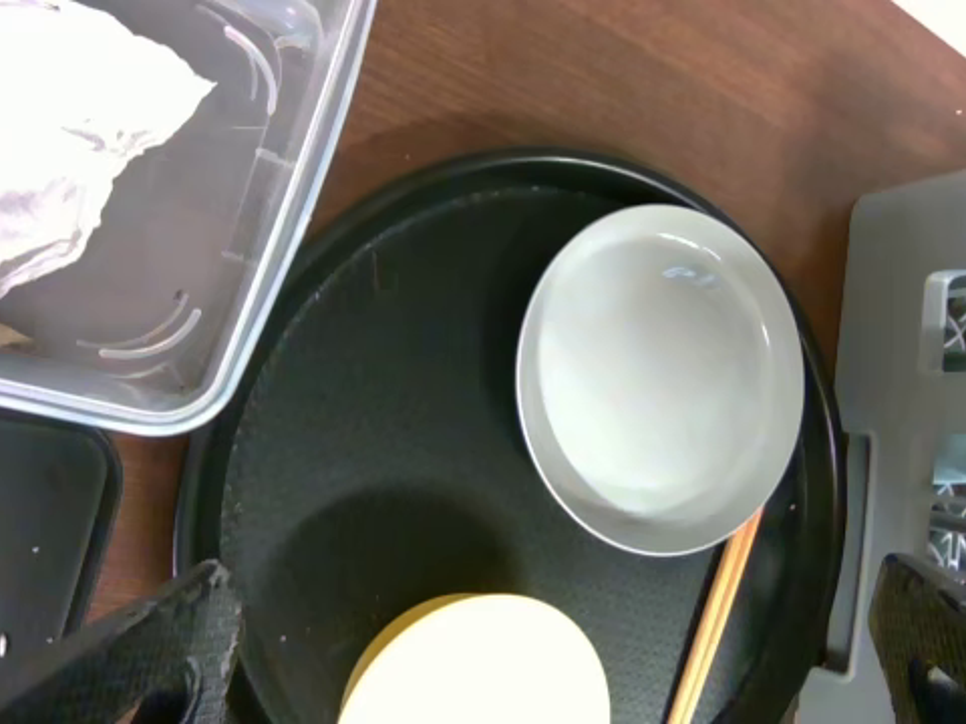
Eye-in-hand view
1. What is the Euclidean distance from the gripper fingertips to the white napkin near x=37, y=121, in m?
It measures 0.247 m.
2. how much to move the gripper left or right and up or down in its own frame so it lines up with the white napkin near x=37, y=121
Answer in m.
The gripper should go 0.179 m left and 0.049 m up.
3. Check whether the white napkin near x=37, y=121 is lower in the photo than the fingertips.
No.
